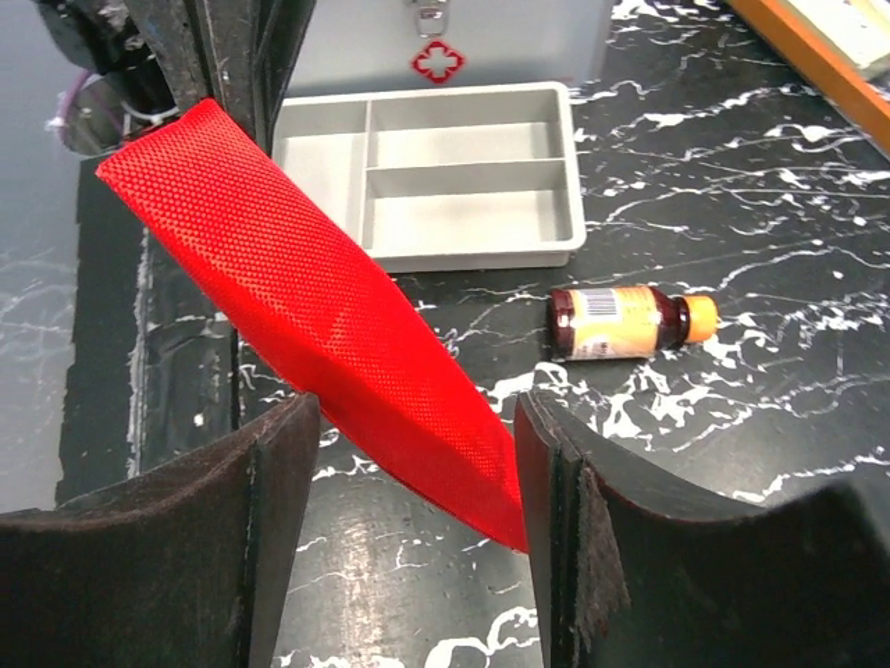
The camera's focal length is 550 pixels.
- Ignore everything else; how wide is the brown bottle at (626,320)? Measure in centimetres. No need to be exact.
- 4 cm
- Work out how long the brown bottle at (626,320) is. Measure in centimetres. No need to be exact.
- 10 cm
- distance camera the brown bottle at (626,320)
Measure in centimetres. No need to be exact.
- 32 cm
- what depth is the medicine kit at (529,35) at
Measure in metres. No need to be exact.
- 0.38 m
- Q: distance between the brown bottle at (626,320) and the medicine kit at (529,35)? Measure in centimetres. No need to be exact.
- 22 cm
